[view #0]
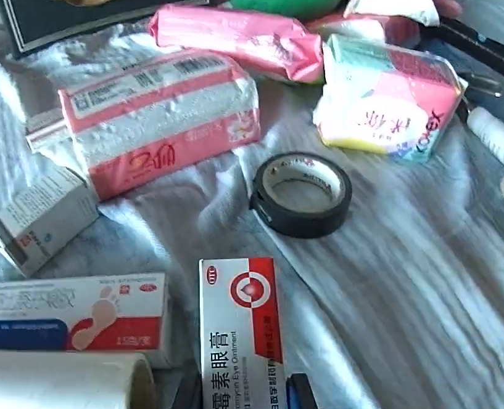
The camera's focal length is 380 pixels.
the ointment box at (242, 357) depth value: 11.1 cm.
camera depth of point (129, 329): 14.6 cm.
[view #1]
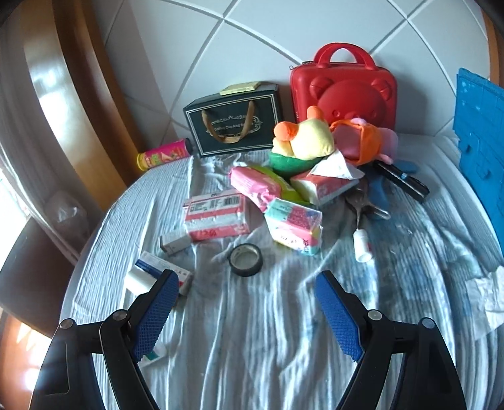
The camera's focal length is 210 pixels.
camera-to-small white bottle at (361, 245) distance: 28.2 cm.
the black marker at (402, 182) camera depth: 35.3 cm.
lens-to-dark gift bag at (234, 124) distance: 55.5 cm.
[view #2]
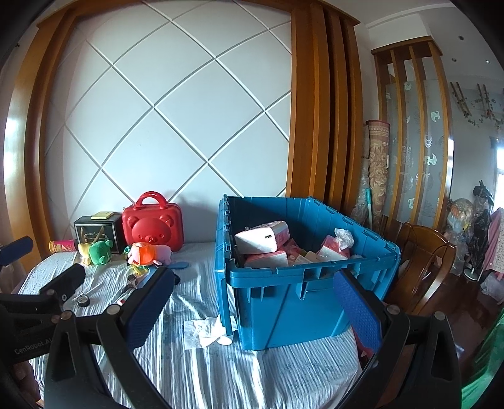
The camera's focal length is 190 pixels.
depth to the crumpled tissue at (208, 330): 46.1 cm.
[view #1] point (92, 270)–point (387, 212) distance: 67.9 cm.
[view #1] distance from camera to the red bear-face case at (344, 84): 39.9 cm.
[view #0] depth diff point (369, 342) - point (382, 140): -8.2 cm.
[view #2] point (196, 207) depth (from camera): 99.8 cm.
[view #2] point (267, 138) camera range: 100.2 cm.
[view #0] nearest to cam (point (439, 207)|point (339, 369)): Point (339, 369).
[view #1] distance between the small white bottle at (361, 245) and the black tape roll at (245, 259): 19.0 cm.
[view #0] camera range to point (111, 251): 20.1 cm.
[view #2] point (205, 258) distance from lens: 86.8 cm.
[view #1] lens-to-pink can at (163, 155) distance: 65.4 cm.
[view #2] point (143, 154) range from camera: 83.1 cm.
